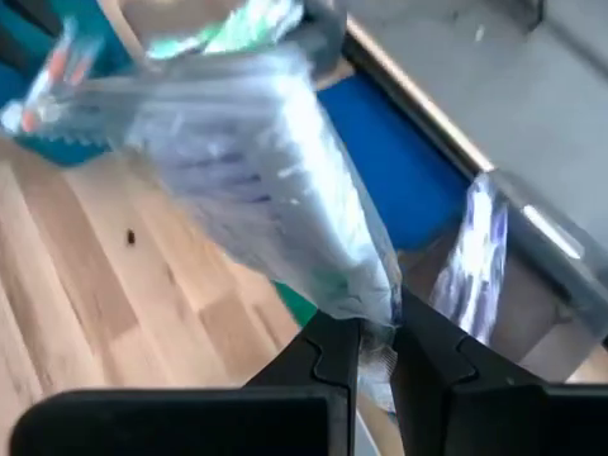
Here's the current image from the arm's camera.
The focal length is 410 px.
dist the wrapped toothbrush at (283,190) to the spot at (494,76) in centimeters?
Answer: 170.5
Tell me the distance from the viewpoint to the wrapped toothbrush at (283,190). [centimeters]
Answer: 8.6
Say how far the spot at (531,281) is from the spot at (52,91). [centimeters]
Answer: 47.8
